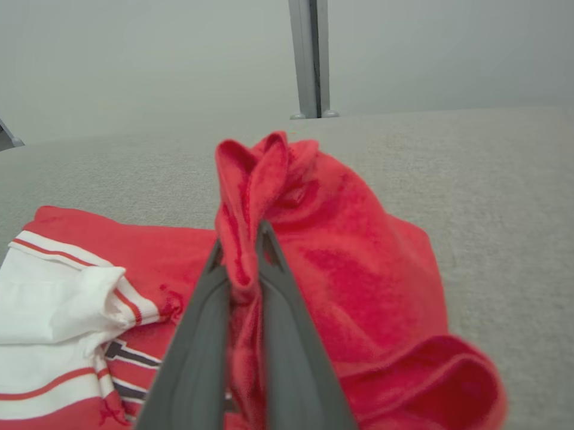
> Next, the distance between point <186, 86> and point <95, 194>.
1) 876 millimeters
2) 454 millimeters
2
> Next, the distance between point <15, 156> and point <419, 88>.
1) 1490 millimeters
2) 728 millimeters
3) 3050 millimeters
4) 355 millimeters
2
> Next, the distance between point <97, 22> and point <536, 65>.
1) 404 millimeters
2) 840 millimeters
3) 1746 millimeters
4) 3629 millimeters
2
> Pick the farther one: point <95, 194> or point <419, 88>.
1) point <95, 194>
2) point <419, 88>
2
